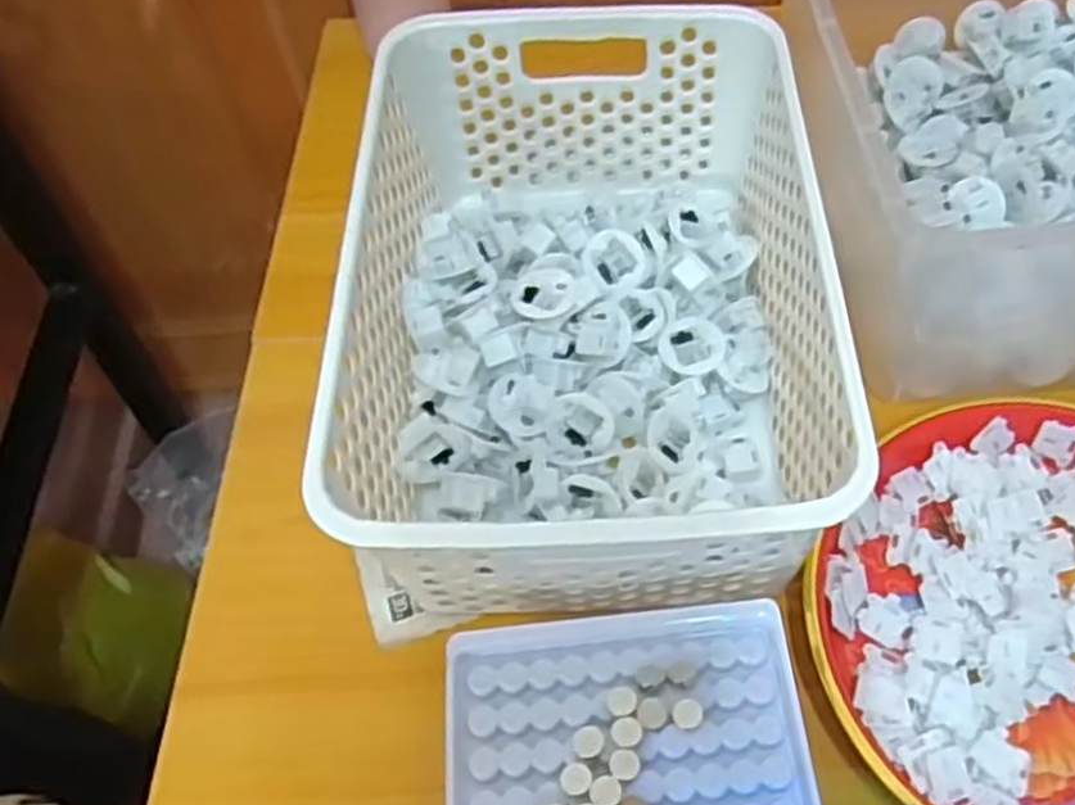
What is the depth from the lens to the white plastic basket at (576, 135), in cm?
46.2
